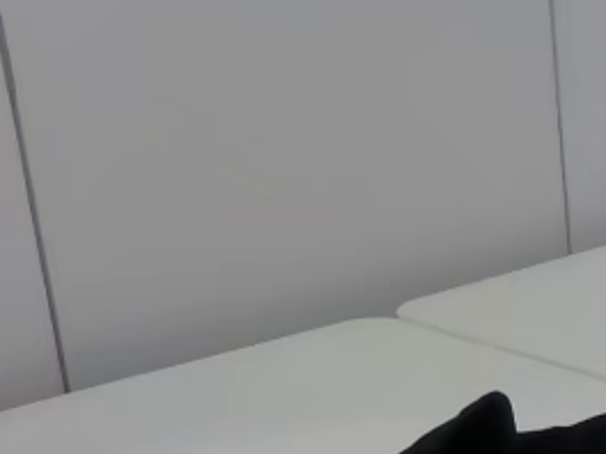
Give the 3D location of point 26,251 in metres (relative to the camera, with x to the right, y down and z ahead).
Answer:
(-0.174, 0.015, 0.875)

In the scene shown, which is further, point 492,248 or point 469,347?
point 492,248

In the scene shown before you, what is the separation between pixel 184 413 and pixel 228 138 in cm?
22.3

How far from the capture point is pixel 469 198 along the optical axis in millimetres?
998

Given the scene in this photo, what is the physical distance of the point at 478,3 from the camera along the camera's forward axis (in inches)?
38.47

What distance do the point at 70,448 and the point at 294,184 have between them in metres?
0.281

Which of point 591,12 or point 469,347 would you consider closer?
point 469,347

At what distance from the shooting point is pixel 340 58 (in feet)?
3.089

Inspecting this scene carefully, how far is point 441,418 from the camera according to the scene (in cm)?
70.2

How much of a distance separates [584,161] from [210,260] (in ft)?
0.980

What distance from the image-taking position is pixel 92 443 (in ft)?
2.415

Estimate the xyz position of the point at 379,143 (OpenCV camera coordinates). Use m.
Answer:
(0.053, -0.058, 0.963)

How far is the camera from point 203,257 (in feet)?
3.028

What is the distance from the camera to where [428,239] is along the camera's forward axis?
3.249ft

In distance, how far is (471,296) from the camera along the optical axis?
0.931 meters

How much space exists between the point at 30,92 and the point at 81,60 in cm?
3.7

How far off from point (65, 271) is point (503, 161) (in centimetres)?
32.8

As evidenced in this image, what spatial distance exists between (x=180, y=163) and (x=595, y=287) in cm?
28.3

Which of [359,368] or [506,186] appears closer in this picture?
[359,368]

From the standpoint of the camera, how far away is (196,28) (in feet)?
2.947

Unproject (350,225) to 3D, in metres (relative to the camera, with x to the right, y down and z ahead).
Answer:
(0.033, -0.001, 0.963)
